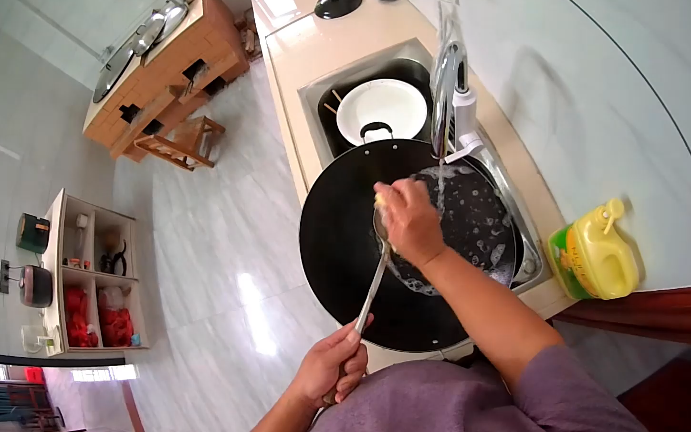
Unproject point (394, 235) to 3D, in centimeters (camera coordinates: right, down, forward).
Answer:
(7.8, 3.0, 46.7)

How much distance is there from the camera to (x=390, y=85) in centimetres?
80.6

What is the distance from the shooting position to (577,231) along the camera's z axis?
353 millimetres

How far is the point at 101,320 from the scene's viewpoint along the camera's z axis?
1.629 metres

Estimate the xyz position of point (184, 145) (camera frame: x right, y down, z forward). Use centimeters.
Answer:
(-109.5, -48.1, 174.9)

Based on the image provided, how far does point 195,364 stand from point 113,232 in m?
1.187

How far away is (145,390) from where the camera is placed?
1.640m

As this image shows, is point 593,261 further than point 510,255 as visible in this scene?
No

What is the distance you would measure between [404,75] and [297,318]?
3.779 ft

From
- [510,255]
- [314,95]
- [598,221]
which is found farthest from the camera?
[314,95]

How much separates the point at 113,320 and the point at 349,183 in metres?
2.203

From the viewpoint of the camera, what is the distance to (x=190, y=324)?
1.695m

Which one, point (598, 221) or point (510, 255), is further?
point (510, 255)

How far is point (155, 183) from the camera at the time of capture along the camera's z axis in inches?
80.07

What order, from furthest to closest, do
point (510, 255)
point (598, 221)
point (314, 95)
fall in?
point (314, 95) > point (510, 255) > point (598, 221)

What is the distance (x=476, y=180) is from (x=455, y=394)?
489mm

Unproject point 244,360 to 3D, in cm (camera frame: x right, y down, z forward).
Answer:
(-55.9, 79.6, 142.0)

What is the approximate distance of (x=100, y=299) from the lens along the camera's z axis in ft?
5.465

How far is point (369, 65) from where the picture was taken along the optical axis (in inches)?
30.09

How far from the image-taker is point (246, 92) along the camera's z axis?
6.445 feet

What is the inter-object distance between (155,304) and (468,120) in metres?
2.280

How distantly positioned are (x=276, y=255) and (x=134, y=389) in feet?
6.529

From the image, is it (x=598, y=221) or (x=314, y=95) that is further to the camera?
(x=314, y=95)
